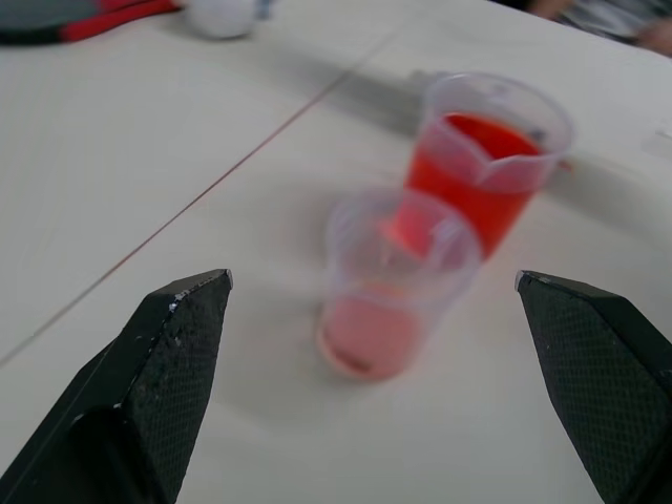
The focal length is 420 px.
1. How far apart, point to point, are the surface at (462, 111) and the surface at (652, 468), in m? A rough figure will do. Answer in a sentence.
The direct distance between the surface at (462, 111) and the surface at (652, 468) works out to 0.25 metres.
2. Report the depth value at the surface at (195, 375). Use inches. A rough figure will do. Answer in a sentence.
From where the picture was taken, the surface at (195, 375) is about 3 inches away.
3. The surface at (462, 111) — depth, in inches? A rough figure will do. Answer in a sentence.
The surface at (462, 111) is at a depth of 11 inches.
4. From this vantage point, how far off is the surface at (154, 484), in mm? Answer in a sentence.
The z-distance from the camera to the surface at (154, 484) is 62 millimetres.
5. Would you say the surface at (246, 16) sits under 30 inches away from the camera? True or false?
true
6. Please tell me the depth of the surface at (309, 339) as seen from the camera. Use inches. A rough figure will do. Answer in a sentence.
The surface at (309, 339) sits 10 inches from the camera.
